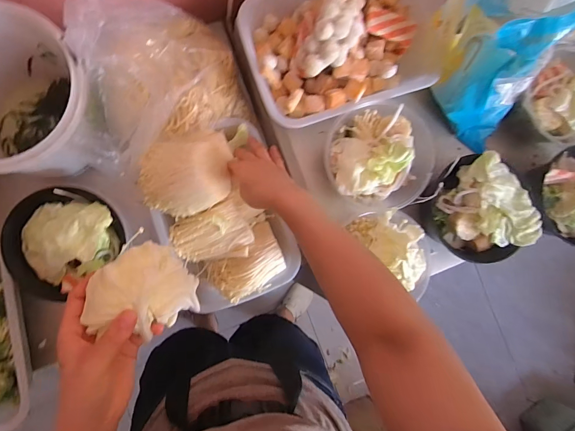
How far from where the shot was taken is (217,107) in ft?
1.808

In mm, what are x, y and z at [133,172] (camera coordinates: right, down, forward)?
(-237, -66, 501)

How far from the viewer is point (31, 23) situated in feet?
1.586

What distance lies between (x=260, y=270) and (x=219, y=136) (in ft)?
0.760

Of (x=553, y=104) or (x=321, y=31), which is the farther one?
(x=553, y=104)

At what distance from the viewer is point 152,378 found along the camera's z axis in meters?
0.708

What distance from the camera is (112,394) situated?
0.311 m

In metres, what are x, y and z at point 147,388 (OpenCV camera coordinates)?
(-0.300, 0.369, 0.698)

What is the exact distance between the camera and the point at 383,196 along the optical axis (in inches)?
21.43

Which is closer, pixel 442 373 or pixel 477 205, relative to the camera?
pixel 442 373

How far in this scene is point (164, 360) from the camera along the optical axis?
0.722 meters

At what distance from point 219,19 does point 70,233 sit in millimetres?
468

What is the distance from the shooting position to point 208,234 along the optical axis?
53.1 centimetres

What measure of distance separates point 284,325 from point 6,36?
0.709 metres

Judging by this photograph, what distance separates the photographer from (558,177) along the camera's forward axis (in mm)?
570

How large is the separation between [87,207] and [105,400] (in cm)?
27.1

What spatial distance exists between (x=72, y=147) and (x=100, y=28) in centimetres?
17.2

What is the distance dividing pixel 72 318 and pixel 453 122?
626 millimetres

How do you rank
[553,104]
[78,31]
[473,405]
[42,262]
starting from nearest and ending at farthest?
1. [473,405]
2. [78,31]
3. [42,262]
4. [553,104]

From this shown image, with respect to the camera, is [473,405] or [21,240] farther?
[21,240]

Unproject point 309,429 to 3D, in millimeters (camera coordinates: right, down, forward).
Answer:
(24, 252, 403)

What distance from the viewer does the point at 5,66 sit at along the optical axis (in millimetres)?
500

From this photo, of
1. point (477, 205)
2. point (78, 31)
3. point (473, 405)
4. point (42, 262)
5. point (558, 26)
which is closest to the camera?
point (473, 405)
